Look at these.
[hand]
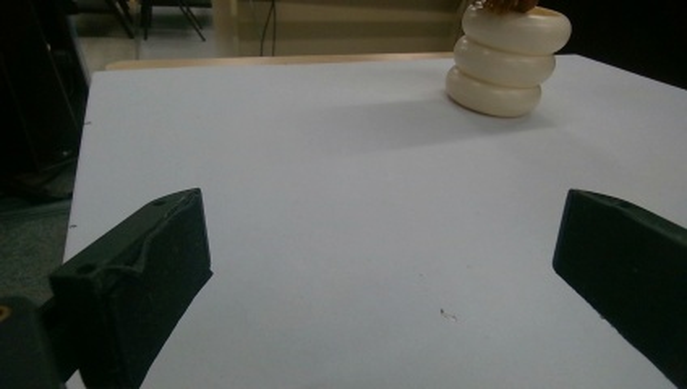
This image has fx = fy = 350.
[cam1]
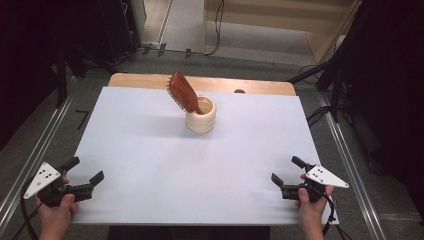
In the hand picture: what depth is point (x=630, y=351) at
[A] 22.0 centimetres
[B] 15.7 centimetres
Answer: B
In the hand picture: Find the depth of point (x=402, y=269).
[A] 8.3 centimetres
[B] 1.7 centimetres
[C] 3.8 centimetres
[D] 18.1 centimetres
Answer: D
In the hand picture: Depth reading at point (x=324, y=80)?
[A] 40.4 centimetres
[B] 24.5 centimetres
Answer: A
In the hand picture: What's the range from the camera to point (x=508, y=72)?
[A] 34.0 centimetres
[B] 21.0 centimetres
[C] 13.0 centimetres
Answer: A
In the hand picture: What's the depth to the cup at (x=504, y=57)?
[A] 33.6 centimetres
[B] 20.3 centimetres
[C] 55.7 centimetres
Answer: A
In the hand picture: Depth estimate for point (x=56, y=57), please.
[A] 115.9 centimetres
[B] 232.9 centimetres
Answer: A
